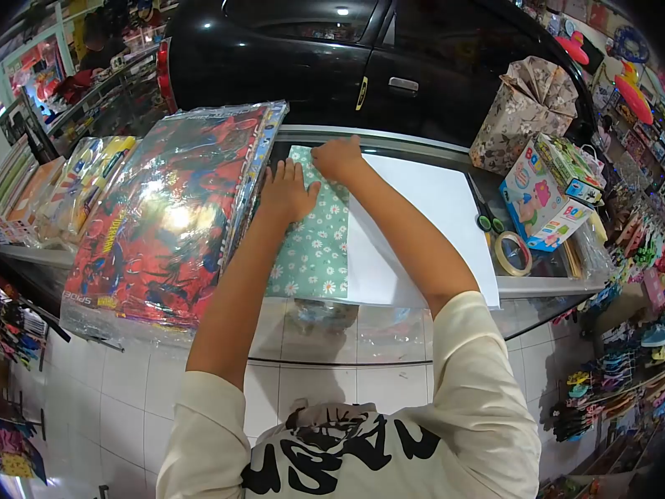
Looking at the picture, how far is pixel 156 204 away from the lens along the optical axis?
1.132 feet

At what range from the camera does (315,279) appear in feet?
1.033

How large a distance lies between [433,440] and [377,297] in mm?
196

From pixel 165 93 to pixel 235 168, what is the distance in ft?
2.882

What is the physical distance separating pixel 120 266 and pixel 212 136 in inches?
12.50

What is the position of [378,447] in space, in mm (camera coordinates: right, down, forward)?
(49, 196, 195)

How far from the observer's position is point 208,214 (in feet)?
1.113

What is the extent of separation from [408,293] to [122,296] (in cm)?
40.5

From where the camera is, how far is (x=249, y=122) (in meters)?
0.474

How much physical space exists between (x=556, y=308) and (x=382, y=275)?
0.682 m

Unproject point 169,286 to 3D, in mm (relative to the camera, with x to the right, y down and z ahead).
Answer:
(-210, 47, 280)

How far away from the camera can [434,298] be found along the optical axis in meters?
0.273

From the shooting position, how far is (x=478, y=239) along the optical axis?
0.411 metres

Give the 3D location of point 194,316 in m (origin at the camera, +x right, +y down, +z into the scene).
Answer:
(-0.164, 0.079, 0.265)

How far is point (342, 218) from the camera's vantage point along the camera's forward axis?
395 mm

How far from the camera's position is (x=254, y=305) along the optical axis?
26.9cm

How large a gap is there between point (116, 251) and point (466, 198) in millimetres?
638

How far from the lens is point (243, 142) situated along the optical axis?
1.416 feet
